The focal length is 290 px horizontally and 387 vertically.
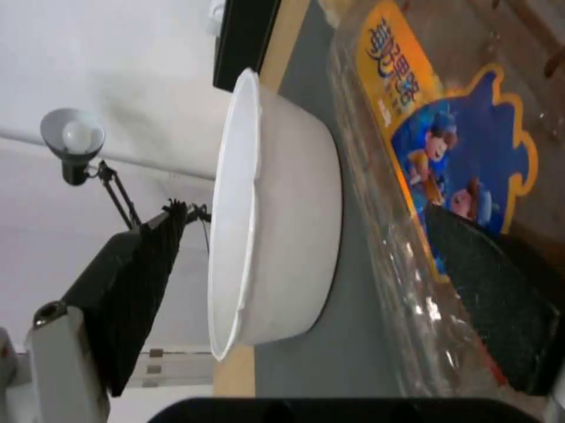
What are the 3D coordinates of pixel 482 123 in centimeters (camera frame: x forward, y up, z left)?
(15.0, 3.4, -10.5)

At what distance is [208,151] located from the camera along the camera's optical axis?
969 mm

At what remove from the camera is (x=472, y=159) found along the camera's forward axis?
5.97 inches

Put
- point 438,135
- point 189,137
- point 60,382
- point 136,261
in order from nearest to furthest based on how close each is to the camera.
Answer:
point 60,382 → point 136,261 → point 438,135 → point 189,137

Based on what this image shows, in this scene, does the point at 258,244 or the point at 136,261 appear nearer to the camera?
the point at 136,261

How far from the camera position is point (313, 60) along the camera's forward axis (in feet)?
1.223

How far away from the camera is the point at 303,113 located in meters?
0.296

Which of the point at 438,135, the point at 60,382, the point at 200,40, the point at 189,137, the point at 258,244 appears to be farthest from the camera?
the point at 189,137

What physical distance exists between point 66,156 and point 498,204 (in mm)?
797

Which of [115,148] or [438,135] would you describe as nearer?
[438,135]

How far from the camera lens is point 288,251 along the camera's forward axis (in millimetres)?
238

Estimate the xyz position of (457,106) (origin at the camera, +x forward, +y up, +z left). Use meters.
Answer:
(0.163, 0.044, -0.101)

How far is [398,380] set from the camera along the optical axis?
0.620 feet

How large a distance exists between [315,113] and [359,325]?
0.201 meters

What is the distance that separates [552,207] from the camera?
119mm

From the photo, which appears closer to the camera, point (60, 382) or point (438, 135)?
point (60, 382)

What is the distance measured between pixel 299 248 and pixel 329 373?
3.77 inches

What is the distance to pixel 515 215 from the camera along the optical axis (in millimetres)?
130

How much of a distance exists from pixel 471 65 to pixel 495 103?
24mm

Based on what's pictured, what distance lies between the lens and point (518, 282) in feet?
0.248

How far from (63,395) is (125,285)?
0.027 meters

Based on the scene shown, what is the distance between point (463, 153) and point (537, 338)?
105 mm

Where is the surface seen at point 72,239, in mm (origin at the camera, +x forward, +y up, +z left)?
(952, -79, 700)
